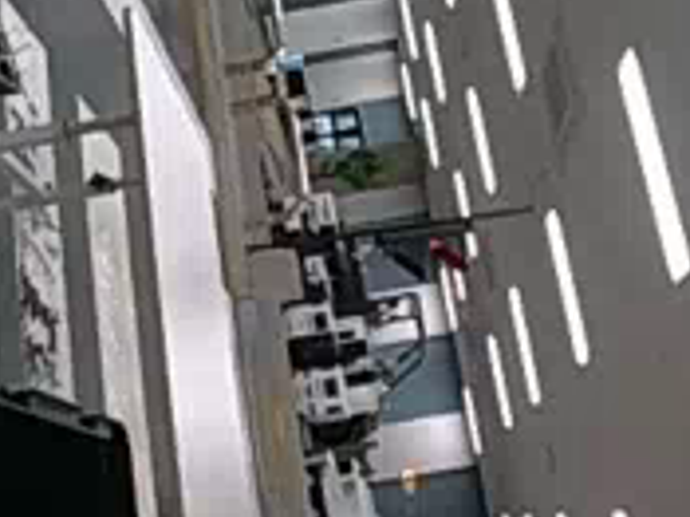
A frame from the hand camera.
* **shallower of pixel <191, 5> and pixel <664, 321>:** pixel <664, 321>
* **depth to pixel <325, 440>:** 9.00 m
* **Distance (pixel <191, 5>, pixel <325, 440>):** 4.57 m
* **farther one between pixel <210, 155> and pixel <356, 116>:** pixel <356, 116>
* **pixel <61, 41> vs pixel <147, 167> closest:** pixel <147, 167>
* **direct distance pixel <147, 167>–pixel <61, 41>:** 2.32 m
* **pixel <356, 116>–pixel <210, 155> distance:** 2.63 m
